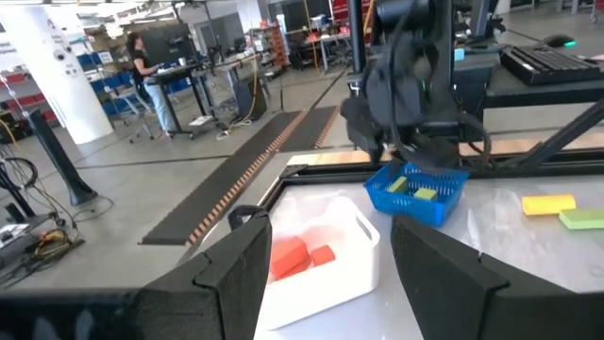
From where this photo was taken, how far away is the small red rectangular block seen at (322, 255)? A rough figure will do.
0.46 m.
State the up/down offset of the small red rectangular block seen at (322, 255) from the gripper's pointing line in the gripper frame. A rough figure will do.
0.22 m down.
